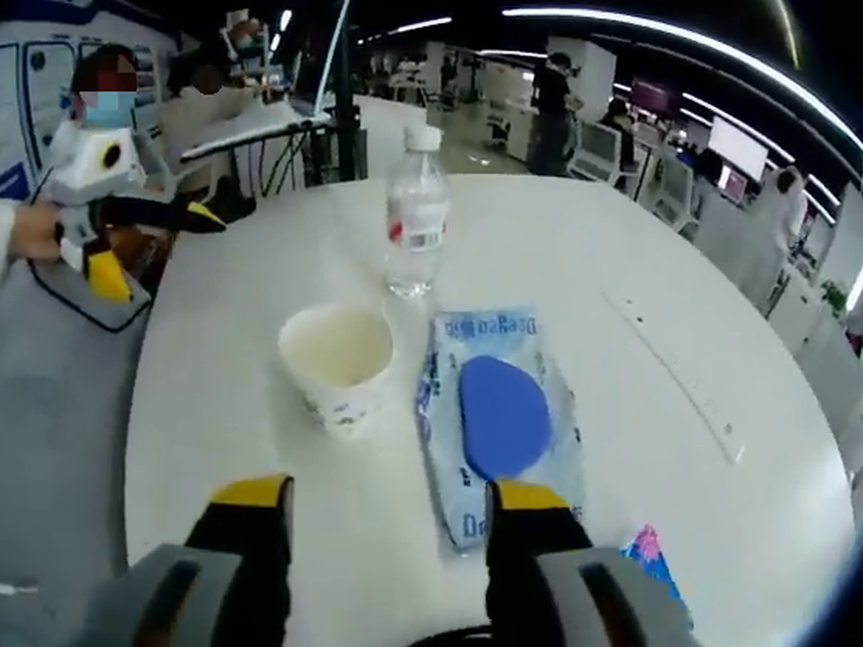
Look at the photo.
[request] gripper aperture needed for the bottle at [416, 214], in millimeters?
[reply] About 56 millimeters across.
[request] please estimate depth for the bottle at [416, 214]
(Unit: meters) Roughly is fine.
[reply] The camera is 0.27 meters from the bottle at [416, 214].
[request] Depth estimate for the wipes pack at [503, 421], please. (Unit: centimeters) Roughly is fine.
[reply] The camera is 23 centimeters from the wipes pack at [503, 421].
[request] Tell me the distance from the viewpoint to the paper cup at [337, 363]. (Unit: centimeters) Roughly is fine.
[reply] Roughly 23 centimeters from the viewpoint.
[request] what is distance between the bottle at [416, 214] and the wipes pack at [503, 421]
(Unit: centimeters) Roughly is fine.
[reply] About 19 centimeters apart.
